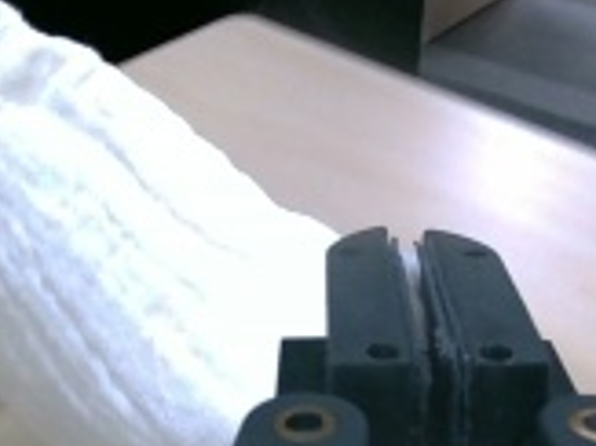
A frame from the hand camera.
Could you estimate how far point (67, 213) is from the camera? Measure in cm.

19.6 cm.

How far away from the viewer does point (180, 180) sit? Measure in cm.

19.3 cm.

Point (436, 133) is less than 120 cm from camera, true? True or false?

True.

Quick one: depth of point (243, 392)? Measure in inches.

6.4 in.

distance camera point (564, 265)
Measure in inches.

16.6 in.

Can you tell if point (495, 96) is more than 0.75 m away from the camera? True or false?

True.

